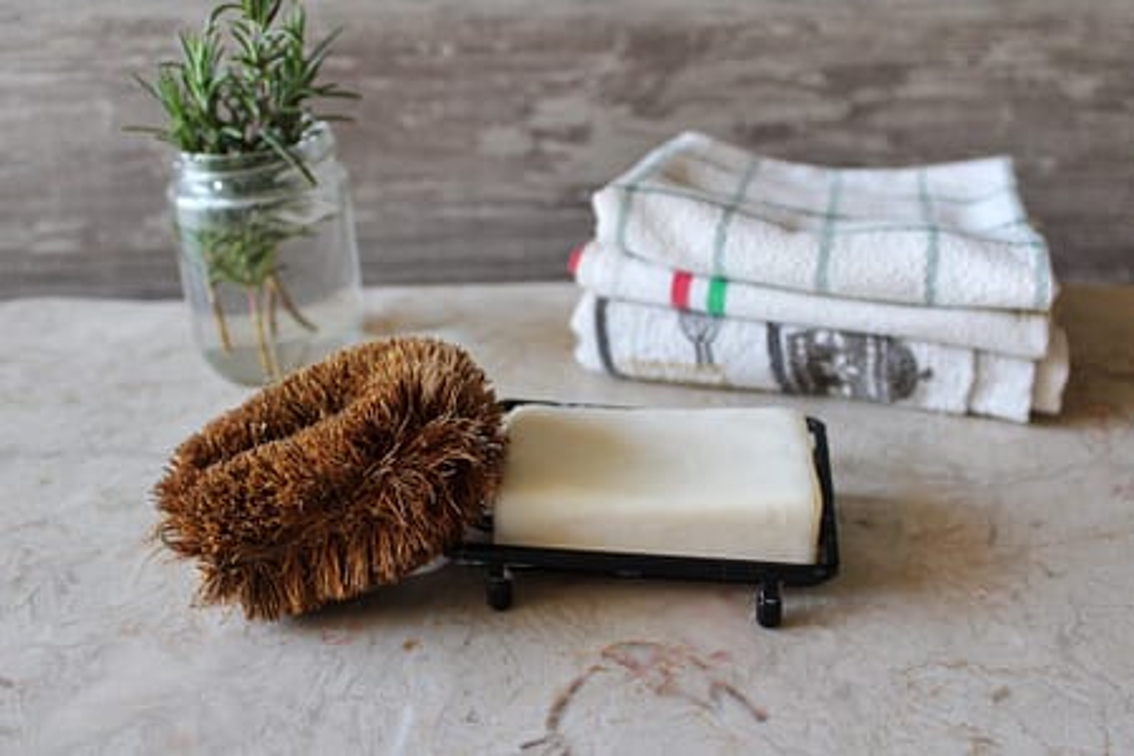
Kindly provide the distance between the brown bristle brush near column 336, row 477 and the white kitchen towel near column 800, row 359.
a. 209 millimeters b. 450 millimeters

a. 209 millimeters

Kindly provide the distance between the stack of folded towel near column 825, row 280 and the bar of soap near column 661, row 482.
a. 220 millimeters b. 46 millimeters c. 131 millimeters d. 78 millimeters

c. 131 millimeters

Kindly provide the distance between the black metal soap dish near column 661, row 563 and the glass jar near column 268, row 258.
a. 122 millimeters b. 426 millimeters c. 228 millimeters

c. 228 millimeters

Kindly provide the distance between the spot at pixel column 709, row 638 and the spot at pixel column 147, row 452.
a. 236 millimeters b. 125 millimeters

a. 236 millimeters

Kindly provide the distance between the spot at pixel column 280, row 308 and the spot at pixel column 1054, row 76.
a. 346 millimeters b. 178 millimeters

a. 346 millimeters

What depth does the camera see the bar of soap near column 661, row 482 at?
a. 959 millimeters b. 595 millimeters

b. 595 millimeters

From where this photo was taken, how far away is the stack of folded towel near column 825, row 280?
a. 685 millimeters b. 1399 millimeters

a. 685 millimeters

